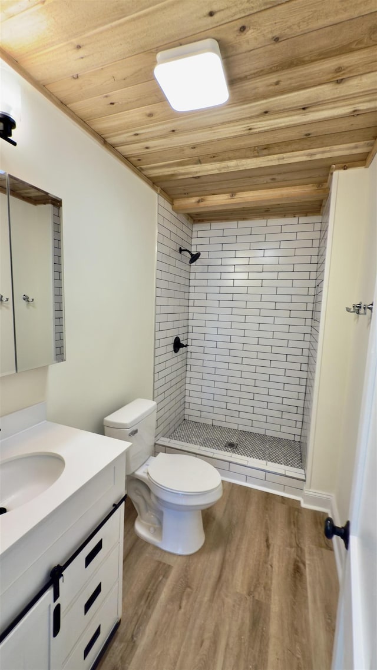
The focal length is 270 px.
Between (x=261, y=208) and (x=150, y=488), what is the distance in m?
2.37

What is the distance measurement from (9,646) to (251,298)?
8.53 feet

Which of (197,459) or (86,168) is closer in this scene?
(86,168)

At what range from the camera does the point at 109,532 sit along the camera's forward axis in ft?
3.45

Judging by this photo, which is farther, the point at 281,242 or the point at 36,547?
the point at 281,242

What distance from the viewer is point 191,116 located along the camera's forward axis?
131 cm

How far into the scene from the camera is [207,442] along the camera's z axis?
2.58 metres

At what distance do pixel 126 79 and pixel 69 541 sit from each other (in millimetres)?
1757

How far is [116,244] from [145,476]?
4.79ft

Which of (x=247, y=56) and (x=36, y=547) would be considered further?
(x=247, y=56)

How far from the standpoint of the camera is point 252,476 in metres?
2.20

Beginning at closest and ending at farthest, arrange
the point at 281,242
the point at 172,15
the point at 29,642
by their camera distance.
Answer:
the point at 29,642
the point at 172,15
the point at 281,242

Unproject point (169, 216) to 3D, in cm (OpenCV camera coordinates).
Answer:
(-17, -105, 236)

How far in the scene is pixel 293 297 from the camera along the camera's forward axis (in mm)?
2588

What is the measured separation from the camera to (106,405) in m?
1.72

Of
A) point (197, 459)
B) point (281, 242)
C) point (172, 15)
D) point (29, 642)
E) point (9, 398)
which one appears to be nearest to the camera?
point (29, 642)

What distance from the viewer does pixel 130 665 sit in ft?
3.55

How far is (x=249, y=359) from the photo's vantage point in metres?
2.79

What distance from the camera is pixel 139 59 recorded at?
1033 millimetres

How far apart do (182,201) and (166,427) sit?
6.94 feet

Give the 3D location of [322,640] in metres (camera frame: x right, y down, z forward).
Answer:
(0.60, 1.36, 1.19)

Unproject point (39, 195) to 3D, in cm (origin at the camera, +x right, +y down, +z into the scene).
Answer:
(-65, -61, 116)

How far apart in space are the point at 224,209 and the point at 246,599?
104 inches
